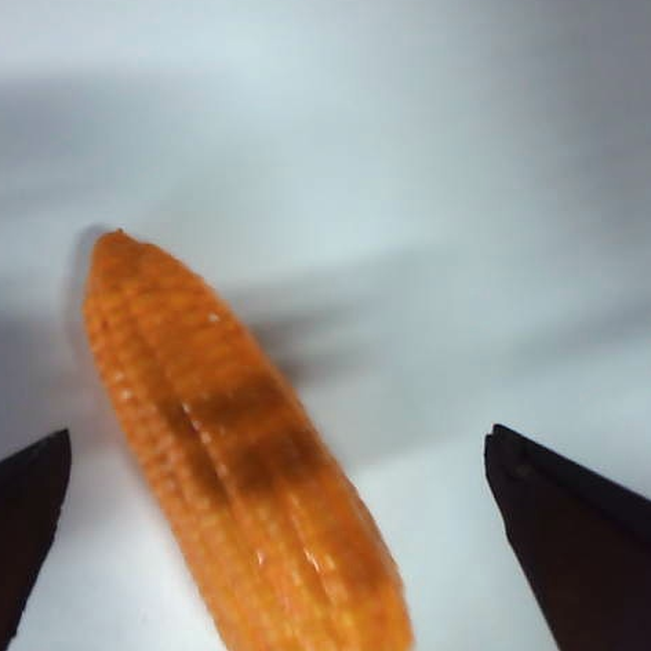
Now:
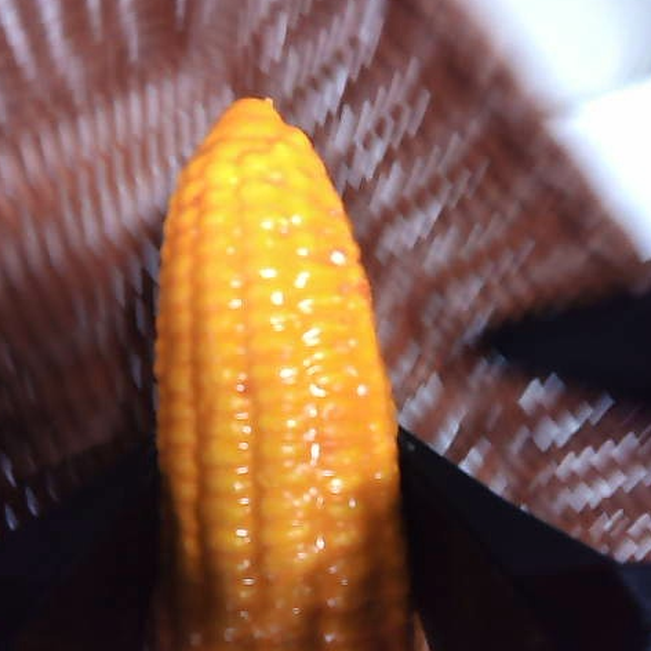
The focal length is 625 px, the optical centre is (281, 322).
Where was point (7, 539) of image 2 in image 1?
on the gripper
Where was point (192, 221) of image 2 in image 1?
moved
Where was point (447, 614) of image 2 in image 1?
on the gripper
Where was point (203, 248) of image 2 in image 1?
moved
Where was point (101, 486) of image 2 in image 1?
on the gripper
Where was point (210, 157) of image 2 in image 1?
moved
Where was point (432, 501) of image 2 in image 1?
on the gripper
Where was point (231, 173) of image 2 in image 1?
moved
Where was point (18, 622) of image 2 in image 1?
on the gripper
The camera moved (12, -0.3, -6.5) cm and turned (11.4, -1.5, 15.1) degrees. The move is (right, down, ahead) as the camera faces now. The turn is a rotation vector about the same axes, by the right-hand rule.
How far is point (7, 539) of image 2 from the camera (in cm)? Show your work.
Match in image 1: it moves with the camera, so can't triangulate
Depth ≈ 8.7 cm
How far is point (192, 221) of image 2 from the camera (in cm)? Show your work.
Match in image 1: it moved, so can't triangulate
Depth ≈ 11.6 cm
